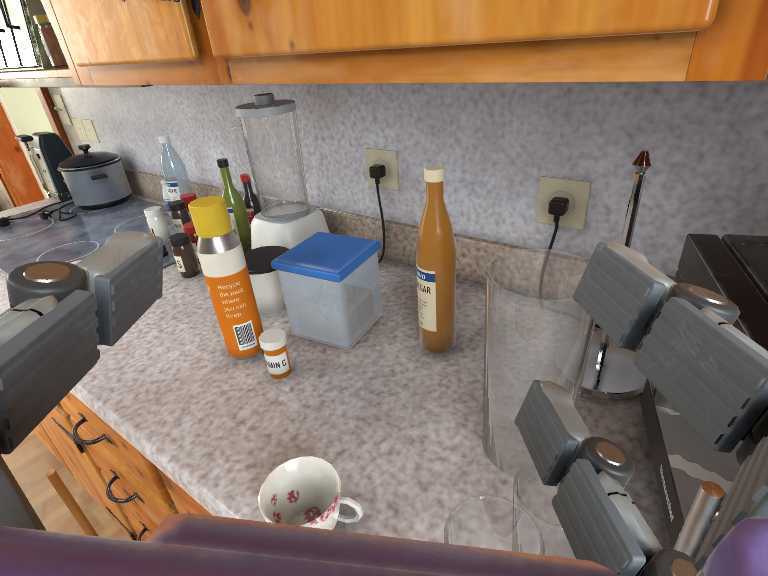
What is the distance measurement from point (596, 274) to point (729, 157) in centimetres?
64.3

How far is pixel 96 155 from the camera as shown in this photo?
59.85 inches

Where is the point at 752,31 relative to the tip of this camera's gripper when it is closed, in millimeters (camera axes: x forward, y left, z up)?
(171, -266, 187)

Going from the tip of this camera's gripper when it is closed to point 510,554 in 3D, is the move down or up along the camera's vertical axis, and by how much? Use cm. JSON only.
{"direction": "down", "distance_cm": 2.0}

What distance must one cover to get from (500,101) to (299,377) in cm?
56.3

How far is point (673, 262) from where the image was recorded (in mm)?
706

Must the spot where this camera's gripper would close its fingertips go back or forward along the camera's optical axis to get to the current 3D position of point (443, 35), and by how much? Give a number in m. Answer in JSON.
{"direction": "forward", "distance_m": 0.283}

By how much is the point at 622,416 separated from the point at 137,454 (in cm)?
71.8

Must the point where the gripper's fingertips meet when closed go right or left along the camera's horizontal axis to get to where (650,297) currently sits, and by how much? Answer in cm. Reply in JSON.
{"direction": "right", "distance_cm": 7.3}

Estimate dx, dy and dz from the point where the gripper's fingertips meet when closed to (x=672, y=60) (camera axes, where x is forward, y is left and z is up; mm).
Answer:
(204, -230, 183)

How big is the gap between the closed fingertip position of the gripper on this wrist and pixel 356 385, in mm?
562

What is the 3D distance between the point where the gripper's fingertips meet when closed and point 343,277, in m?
0.551

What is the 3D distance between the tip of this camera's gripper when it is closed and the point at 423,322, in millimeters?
577

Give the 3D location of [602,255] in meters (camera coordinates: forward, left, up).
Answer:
(0.134, -0.065, 0.010)

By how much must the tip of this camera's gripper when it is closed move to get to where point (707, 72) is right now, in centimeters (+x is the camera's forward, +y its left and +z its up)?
(19.5, -25.1, 16.9)

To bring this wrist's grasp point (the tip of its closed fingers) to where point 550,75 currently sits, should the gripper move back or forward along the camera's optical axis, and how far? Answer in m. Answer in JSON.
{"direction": "forward", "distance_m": 0.260}

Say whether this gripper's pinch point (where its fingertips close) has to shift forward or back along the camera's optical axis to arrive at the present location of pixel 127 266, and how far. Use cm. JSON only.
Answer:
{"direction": "back", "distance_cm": 3.2}

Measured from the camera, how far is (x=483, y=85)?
0.759m

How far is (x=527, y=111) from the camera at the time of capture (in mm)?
736

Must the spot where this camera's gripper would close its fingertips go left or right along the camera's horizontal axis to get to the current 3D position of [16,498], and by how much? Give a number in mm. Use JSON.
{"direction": "left", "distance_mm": 42}
